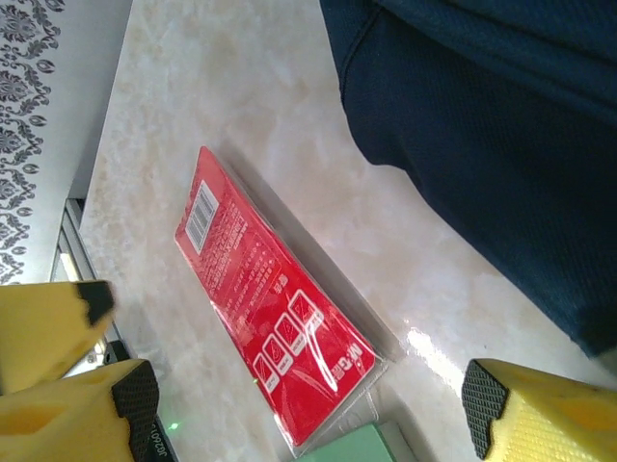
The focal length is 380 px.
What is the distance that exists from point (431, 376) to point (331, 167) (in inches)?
3.90

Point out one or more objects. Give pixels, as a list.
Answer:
- bag (501,125)

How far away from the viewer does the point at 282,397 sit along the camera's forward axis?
19.3 centimetres

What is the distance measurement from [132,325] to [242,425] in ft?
0.542

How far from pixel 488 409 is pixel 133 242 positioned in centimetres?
32.0

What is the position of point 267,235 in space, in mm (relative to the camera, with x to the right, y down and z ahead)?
(-21, 0, 190)

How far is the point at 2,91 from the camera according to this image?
367mm

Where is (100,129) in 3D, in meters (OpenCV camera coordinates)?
(-0.245, -0.125, 0.442)

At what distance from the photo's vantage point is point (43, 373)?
0.168 metres

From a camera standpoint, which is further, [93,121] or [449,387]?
[93,121]

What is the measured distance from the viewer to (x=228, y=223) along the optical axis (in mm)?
215

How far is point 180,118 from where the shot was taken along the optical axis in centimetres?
27.5

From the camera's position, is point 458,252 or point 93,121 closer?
point 458,252

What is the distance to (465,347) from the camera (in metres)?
0.136

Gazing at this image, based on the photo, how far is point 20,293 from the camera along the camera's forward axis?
17.4 cm

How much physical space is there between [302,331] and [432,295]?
0.065 meters

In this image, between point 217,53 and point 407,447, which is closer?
point 407,447

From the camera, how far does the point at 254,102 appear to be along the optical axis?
0.217 metres
